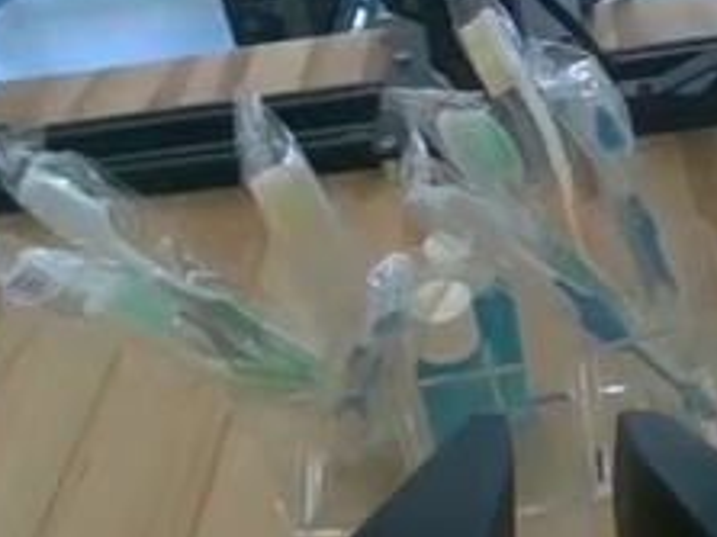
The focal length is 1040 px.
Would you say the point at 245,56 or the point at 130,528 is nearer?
the point at 130,528

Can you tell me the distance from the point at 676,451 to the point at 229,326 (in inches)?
10.81

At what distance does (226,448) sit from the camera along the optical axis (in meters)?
0.464

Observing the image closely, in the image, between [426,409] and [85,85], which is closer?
[426,409]

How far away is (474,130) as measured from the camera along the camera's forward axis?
0.976ft

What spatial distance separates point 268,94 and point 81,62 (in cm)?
235.5

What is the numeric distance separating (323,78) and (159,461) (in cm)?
33.2

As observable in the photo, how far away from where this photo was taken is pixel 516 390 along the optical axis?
1.238ft

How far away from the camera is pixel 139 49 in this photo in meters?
2.879

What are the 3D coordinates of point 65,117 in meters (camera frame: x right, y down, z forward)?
(-0.202, -0.106, 0.754)

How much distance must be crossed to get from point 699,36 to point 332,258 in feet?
1.419

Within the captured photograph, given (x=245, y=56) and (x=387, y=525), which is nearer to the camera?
(x=387, y=525)

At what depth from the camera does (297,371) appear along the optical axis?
37.1cm

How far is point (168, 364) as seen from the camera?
52.0 cm

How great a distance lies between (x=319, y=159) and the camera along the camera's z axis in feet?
2.044

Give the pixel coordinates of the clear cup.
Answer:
[551,461]

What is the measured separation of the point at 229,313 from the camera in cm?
35.7

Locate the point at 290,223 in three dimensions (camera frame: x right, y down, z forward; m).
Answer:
(-0.017, -0.012, 0.286)
